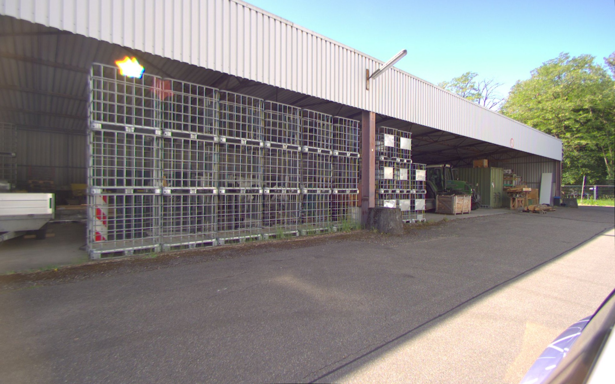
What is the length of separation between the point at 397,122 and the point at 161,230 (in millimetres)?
15571

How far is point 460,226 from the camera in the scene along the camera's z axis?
463 inches

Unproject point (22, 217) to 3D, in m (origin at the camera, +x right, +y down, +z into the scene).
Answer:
(-5.56, 0.55, 6.28)

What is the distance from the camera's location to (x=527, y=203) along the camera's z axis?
23664mm

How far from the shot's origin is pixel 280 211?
1002 centimetres

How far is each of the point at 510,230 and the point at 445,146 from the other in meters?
18.9

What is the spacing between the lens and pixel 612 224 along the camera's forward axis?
43.2ft

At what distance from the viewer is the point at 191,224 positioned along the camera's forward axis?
835cm

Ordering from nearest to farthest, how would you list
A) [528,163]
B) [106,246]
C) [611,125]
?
[106,246] < [528,163] < [611,125]

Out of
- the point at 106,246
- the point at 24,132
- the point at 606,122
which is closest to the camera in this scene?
the point at 106,246

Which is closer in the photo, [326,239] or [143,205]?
[143,205]

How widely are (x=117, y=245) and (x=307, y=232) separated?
4.71 m

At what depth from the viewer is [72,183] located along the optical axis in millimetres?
15236

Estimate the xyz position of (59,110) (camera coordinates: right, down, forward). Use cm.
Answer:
(-1076, -330, 1401)

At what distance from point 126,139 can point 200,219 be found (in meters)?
3.02

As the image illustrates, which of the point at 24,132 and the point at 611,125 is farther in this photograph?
the point at 611,125

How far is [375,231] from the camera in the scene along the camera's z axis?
9.87 m

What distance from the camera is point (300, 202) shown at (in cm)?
896

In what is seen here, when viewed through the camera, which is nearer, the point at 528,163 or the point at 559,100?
the point at 528,163

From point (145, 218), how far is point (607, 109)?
57.2m

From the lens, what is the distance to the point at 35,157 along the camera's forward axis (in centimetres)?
1614

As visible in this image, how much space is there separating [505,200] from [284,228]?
21607 millimetres

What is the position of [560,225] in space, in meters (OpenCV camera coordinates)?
(10.01, 1.38, 12.38)
